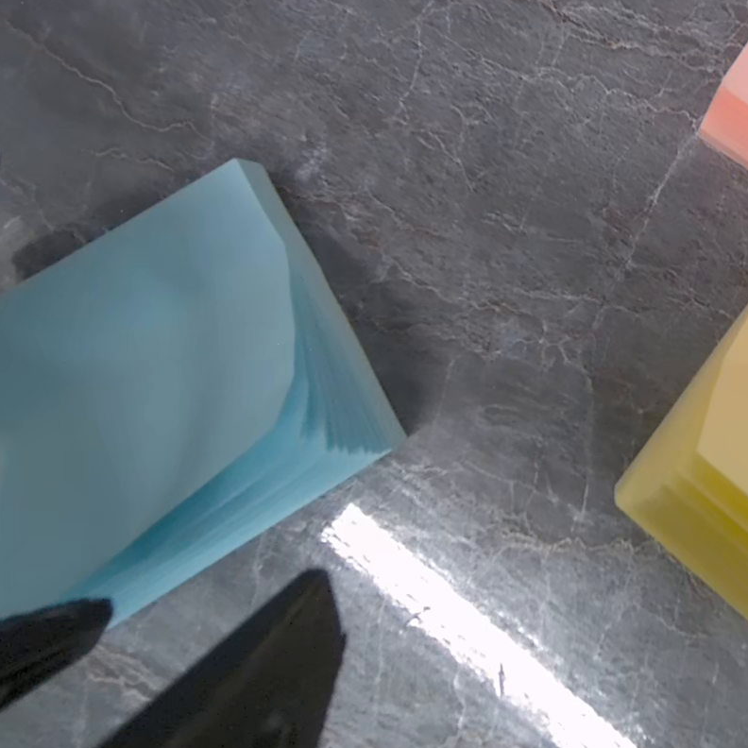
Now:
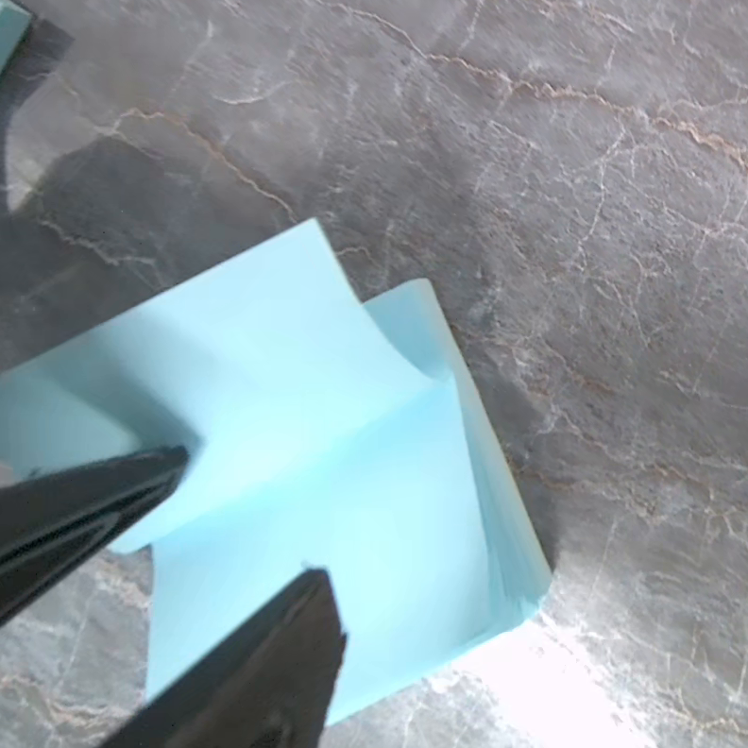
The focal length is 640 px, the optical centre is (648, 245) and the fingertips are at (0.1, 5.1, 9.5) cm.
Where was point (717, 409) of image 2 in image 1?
[544, 244]
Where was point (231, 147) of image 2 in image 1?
[54, 38]
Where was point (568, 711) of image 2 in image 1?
[416, 545]
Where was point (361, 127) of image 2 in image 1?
[180, 8]
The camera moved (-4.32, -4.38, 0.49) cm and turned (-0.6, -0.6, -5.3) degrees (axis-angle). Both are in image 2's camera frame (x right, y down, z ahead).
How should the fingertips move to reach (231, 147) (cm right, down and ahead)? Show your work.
Same point in image 1: (54, 38)
Lens distortion: small
Corrected for the turn = (54, 38) rotated by (0.6, 0.6, 5.3) degrees = (86, -21)
Shift in y = -21 - 147 = -168 px
Pixels from centre = -21 - 245 = -266 px
Depth = (focal length · move down - pixels from centre · move ahead) / shift = (640 · (-4.38) - (-266) · 0.49) / (-168) = (-2803.2 - (-130.34)) / (-168) = -2672.86 / (-168) = 15.9 cm
Right of the camera = (x - centre x) · depth / focal length = (231 - 648) · 15.9 / 640 = -10.4 cm
Down from the camera = (y - centre y) · depth / focal length = (147 - 245) · 15.9 / 640 = -2.4 cm
Offset = (right, down, depth) - fingertips = (-10.4, -2.4, 15.9) - (0.1, 5.1, 9.5) = (-10.5, -7.5, 6.4) cm
Between the fingers? no
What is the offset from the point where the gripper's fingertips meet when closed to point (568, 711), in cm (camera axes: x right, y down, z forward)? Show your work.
Same point in image 1: (416, 545)
Lens distortion: small
Corrected for the turn = (416, 545) rotated by (0.6, 0.6, 5.3) degrees = (398, 514)
Shift in y = 514 - 711 = -197 px
Pixels from centre = 514 - 245 = 269 px
Depth = (focal length · move down - pixels from centre · move ahead) / shift = (640 · (-4.38) - 269 · 0.49) / (-197) = (-2803.2 - 131.81) / (-197) = -2935.01 / (-197) = 14.9 cm
Right of the camera ≈ -1.9 cm
Down from the camera ≈ 10.2 cm
Offset = (right, down, depth) - fingertips = (-1.9, 10.2, 14.9) - (0.1, 5.1, 9.5) = (-2.0, 5.1, 5.4) cm
Between the fingers? no
